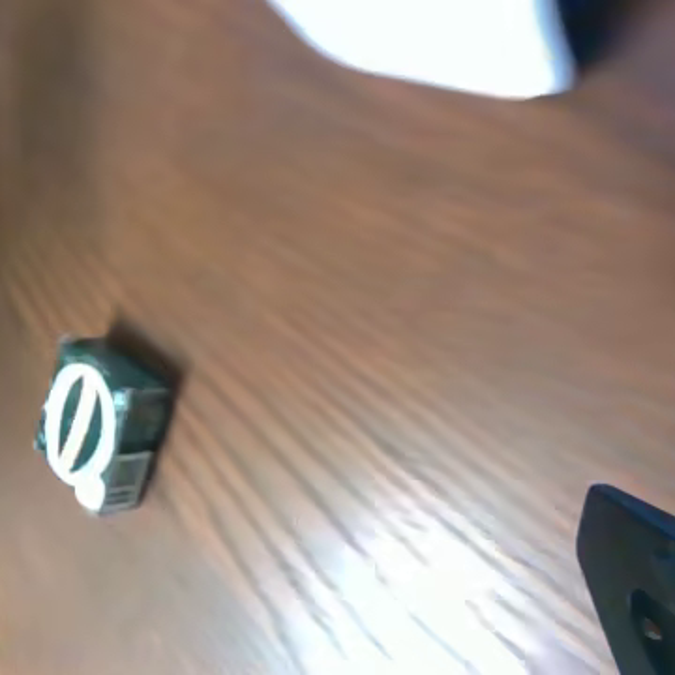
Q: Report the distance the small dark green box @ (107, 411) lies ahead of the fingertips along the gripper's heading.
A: About 6.3 in along the axis.
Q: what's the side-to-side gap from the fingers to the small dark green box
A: For the small dark green box: 2.5 in left.
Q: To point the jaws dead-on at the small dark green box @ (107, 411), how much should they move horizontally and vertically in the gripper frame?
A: Go 2.5 in left and 2.8 in down.
